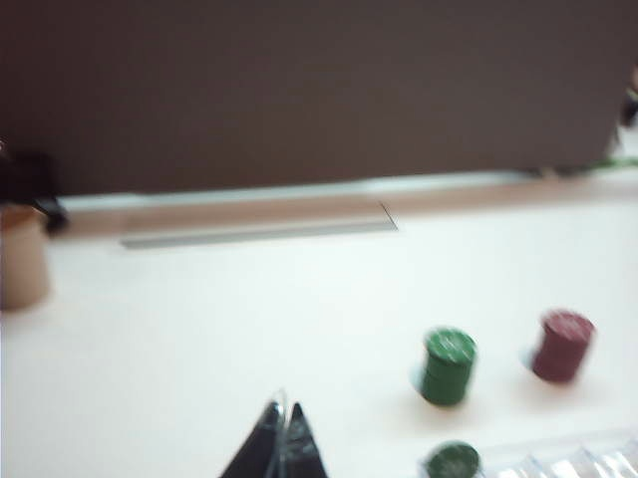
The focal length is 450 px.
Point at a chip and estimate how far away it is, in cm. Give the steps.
Pixel: (454, 459)
Endpoints: (425, 459), (479, 459)
Size in pixels = 479 - 425 = 54 px
Physical size ≈ 3.7 cm
Distance from the camera = focal length * physical size / size in pixels = 450 * 3.7 / 54 = 30.8 cm
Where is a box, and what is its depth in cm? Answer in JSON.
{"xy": [558, 459], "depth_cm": 32.7}
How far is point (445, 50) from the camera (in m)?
0.649
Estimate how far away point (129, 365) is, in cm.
40.8
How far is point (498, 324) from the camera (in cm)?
46.0
